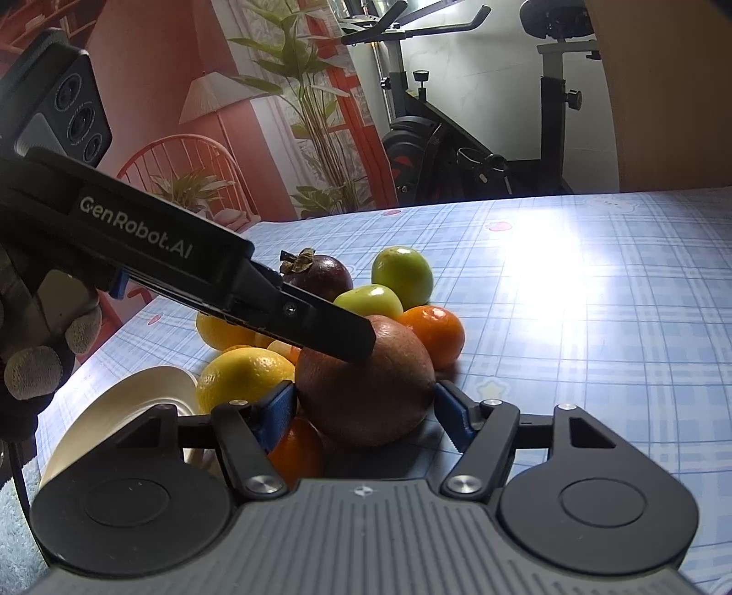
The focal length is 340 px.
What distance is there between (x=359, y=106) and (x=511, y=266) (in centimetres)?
99.0

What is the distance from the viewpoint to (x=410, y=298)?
0.743 feet

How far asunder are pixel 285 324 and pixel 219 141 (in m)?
0.936

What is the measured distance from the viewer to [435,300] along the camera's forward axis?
0.254 m

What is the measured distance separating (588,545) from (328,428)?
10.3cm

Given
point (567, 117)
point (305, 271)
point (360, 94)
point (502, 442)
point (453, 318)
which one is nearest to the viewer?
point (502, 442)

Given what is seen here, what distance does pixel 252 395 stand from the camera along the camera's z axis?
16.3cm

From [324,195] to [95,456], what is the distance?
1.070 metres

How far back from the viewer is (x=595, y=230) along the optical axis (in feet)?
0.854

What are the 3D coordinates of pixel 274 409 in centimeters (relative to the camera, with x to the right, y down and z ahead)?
(-2.8, 3.5, 10.8)

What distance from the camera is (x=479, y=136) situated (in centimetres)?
117.1

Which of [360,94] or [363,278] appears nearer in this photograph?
[363,278]

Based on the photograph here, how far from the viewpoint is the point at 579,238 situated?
0.258 m

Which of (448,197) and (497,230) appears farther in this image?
(448,197)

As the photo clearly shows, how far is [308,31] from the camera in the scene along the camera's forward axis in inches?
32.72

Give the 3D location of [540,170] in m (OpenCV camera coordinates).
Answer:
(0.484, -0.356, 0.780)

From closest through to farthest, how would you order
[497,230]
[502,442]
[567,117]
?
[502,442] → [497,230] → [567,117]

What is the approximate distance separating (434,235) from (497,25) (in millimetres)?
1053

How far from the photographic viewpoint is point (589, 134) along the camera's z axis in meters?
0.776

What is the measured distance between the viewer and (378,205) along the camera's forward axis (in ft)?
3.832

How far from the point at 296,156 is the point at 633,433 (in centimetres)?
104.1

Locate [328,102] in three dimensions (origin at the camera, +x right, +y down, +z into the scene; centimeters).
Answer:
(-10.0, -63.6, 95.7)
